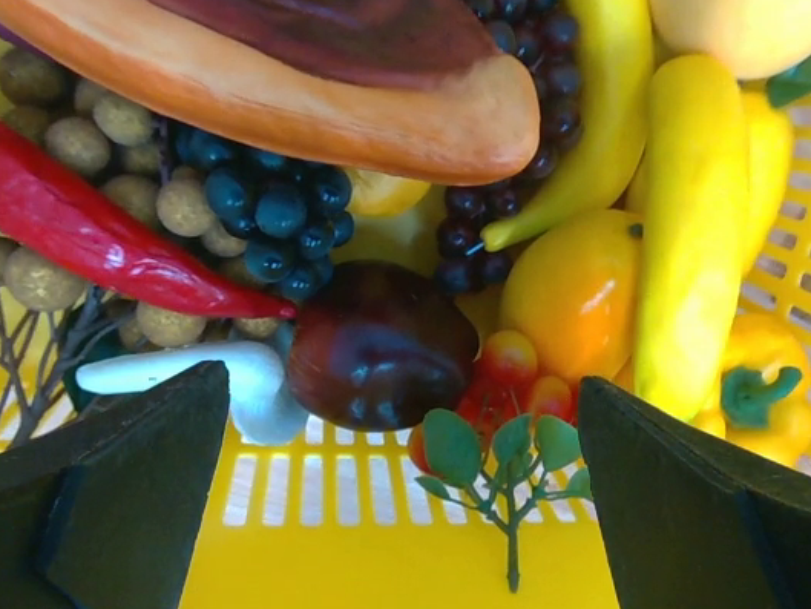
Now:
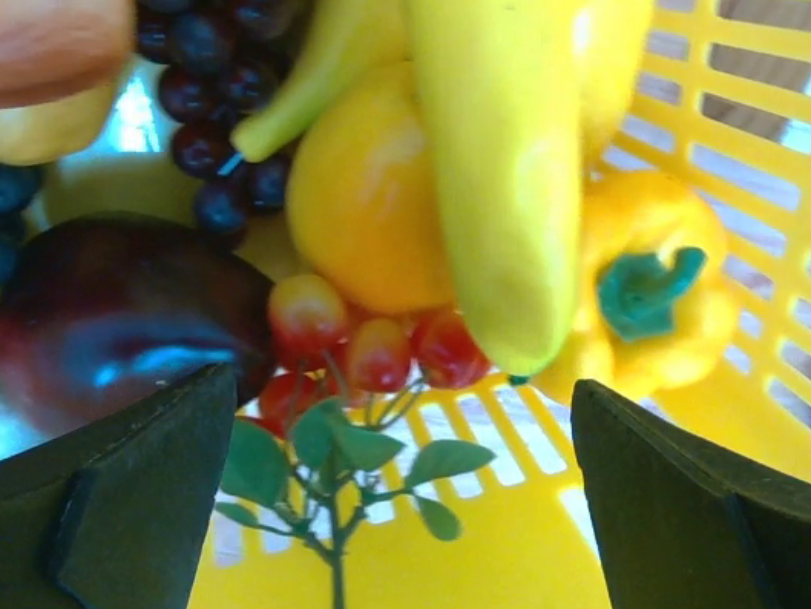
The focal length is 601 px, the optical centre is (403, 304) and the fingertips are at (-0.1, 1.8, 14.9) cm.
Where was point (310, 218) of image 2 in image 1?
[526, 295]
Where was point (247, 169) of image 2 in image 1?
[480, 255]
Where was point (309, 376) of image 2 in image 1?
[491, 407]
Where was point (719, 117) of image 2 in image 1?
out of view
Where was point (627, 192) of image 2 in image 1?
[748, 324]
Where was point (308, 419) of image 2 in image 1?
[511, 426]
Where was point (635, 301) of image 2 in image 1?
[745, 399]
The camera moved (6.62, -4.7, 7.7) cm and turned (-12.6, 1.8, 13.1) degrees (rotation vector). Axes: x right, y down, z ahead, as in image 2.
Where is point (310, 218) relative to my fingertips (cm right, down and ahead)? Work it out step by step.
Same point in image 1: (526, 295)
Lens distortion: small
With the camera's turn undone = (526, 295) rotated by (12.6, -1.8, -13.1) degrees = (490, 135)
Parallax in x = 490 - 310 = 180 px
Pixels from centre = 490 - 403 = 87 px
Depth = (focal length * move right - pixels from centre * move ahead) / parallax = (601 * 6.62 - 87 * 7.7) / 180 = (3978.62 - 669.9) / 180 = 3308.72 / 180 = 18.4 cm
Right of the camera = (x - centre x) * depth / focal length = (310 - 403) * 18.4 / 601 = -2.8 cm
Down from the camera = (y - centre y) * depth / focal length = (218 - 304) * 18.4 / 601 = -2.6 cm
From the fingertips = (right, down, depth) - fingertips = (-2.8, -2.6, 18.4) - (-0.1, 1.8, 14.9) = (-2.7, -4.4, 3.5) cm
Between the fingers? no
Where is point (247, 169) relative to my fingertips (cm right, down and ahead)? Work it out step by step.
Same point in image 1: (480, 255)
Lens distortion: small
With the camera's turn undone = (480, 255) rotated by (12.6, -1.8, -13.1) degrees = (435, 104)
Parallax in x = 435 - 247 = 188 px
Pixels from centre = 435 - 403 = 32 px
Depth = (focal length * move right - pixels from centre * move ahead) / parallax = (601 * 6.62 - 32 * 7.7) / 188 = (3978.62 - 246.4) / 188 = 3732.22 / 188 = 19.9 cm
Right of the camera = (x - centre x) * depth / focal length = (247 - 403) * 19.9 / 601 = -5.2 cm
Down from the camera = (y - centre y) * depth / focal length = (169 - 304) * 19.9 / 601 = -4.5 cm
From the fingertips = (right, down, depth) - fingertips = (-5.2, -4.5, 19.9) - (-0.1, 1.8, 14.9) = (-5.1, -6.3, 5.0) cm
Between the fingers? no
